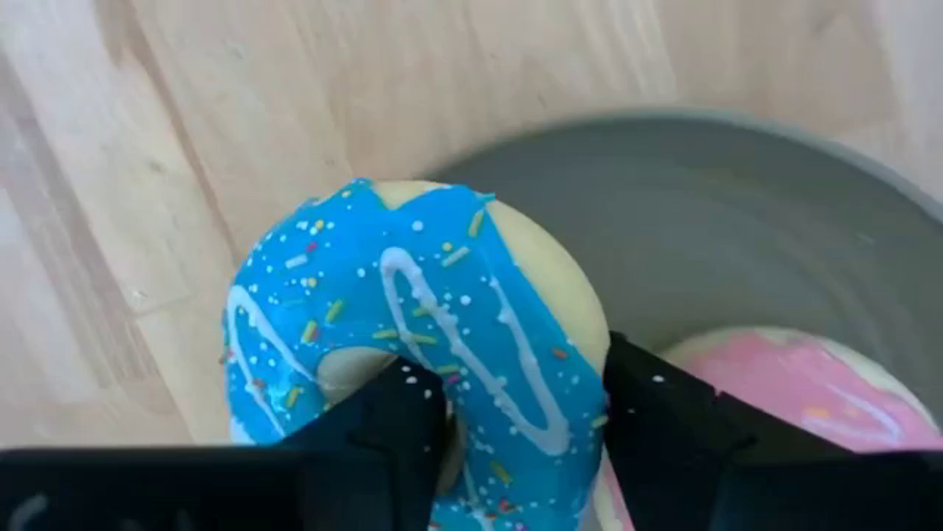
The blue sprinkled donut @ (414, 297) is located 3.9 centimeters from the end effector's fingertips.
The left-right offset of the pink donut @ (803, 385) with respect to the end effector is 6.6 centimeters right.
